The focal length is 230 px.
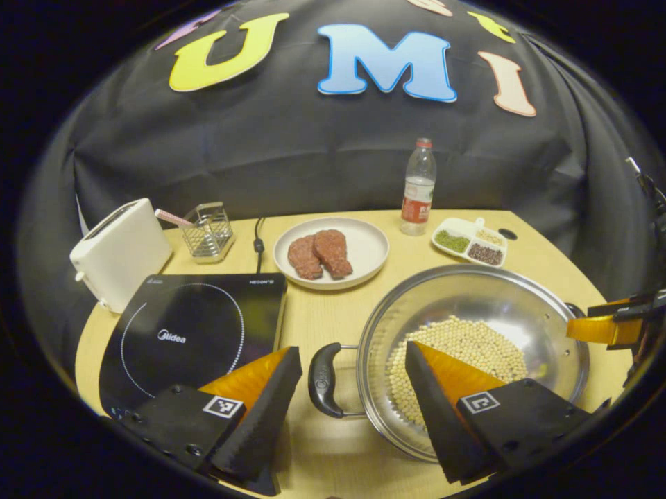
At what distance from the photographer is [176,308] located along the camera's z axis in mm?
259

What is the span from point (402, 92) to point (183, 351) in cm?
74.2

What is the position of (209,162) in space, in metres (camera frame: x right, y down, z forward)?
(-0.338, -0.267, 0.493)

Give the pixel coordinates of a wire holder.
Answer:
(208,231)

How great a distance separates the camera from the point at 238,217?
606 millimetres

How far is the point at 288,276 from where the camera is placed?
1.186 ft

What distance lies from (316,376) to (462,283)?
0.227 m

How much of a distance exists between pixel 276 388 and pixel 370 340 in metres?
0.119

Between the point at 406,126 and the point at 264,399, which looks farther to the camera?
the point at 406,126

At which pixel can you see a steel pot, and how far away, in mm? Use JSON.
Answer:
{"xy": [492, 305], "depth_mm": 249}

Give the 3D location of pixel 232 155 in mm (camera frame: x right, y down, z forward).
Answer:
(-269, -280, 494)

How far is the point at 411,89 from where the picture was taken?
408 mm

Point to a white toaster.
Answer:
[118,253]

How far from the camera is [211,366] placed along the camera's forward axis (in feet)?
0.619

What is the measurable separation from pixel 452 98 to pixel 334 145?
38.4 centimetres

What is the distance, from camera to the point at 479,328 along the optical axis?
0.242 m

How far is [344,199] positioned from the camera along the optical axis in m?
0.595

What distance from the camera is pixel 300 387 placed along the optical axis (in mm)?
219

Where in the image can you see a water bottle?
(417, 182)

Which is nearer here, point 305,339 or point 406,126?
point 305,339

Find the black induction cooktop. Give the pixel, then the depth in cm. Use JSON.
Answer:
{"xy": [194, 332], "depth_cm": 22.8}

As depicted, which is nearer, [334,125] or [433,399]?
[433,399]
